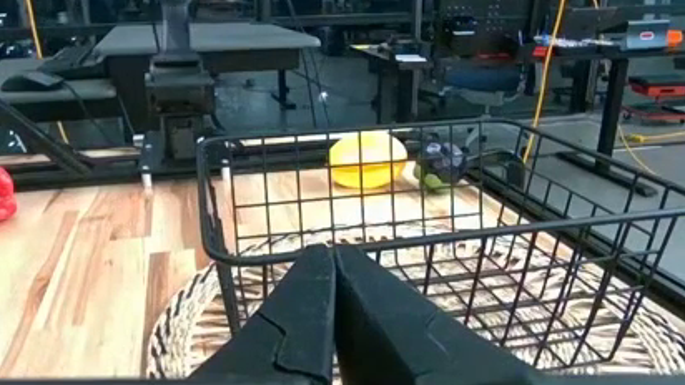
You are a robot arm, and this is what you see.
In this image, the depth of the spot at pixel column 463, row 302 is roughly 45.8 cm.
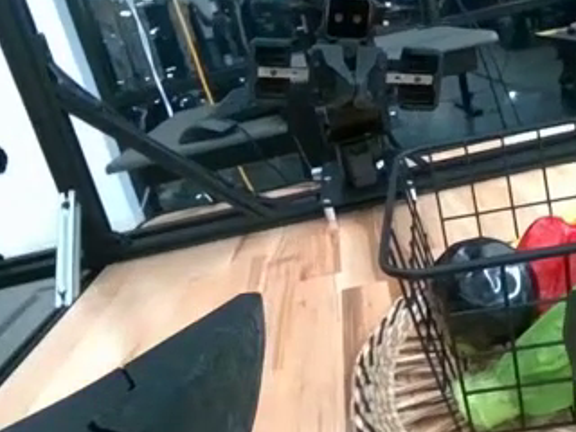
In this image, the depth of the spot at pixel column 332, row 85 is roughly 56.1 cm.
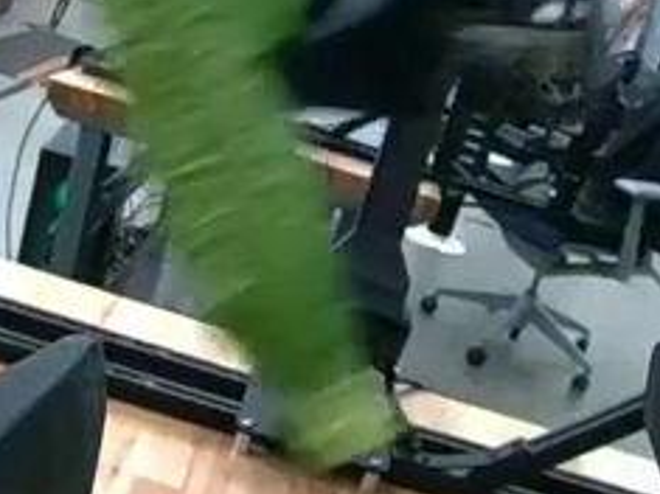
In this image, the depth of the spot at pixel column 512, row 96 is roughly 36.7 cm.
